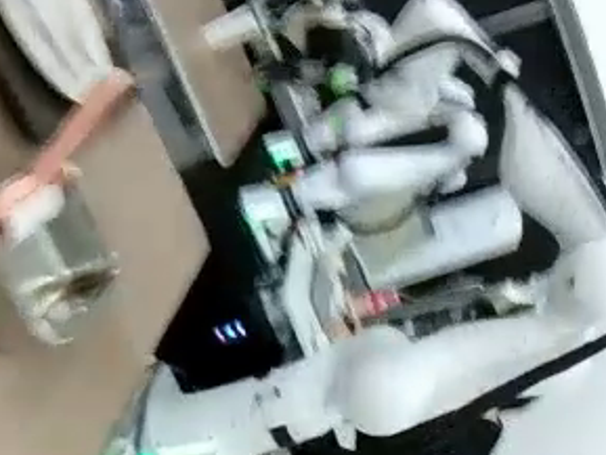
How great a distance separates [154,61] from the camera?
6.415 ft

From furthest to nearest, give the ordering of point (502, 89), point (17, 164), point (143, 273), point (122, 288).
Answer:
1. point (502, 89)
2. point (143, 273)
3. point (122, 288)
4. point (17, 164)

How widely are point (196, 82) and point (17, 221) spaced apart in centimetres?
153.9

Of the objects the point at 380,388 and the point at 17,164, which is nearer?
the point at 17,164

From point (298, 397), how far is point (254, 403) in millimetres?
64

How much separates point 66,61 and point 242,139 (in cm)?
146.6

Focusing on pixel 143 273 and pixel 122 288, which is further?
pixel 143 273

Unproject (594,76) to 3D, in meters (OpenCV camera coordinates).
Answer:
(1.734, -0.902, 4.250)

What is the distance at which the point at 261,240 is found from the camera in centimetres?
210.8

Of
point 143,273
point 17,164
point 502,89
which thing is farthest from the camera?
point 502,89

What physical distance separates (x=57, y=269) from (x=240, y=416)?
450mm

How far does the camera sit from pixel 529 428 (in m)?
3.669

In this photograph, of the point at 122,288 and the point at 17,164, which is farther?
the point at 122,288

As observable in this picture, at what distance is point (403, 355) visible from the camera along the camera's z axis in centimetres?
94.1

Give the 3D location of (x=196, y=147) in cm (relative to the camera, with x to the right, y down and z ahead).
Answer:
(-28.1, -21.4, 200.8)

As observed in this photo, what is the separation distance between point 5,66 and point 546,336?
685 millimetres

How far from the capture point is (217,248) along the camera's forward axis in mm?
2077

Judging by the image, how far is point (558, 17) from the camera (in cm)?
422.7

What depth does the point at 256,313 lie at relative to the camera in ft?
7.035

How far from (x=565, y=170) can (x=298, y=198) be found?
1269 mm

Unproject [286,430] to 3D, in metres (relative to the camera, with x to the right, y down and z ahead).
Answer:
(-0.020, 0.279, 1.025)

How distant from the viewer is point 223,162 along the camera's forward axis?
2.046 m

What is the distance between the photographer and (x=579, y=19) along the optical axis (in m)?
4.098
